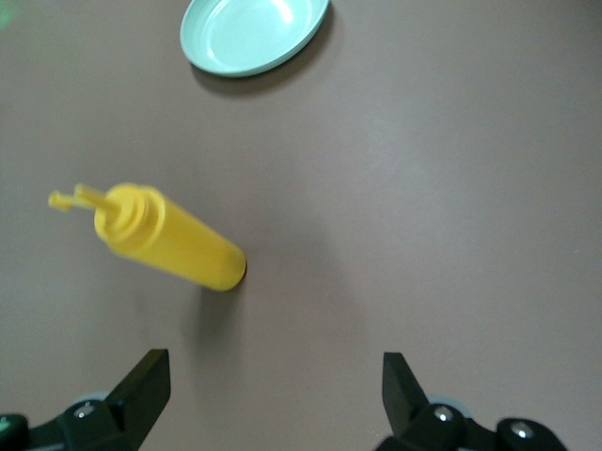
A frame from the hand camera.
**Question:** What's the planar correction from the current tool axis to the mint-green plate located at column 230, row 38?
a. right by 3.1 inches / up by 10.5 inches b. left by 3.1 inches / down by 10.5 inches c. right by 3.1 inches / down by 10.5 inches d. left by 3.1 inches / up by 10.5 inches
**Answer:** d

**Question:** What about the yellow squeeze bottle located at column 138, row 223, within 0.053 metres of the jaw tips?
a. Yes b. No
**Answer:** b

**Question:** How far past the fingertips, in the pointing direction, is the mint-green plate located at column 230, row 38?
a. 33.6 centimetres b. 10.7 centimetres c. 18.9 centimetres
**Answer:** a

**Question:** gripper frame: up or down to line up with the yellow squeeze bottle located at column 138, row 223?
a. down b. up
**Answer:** b

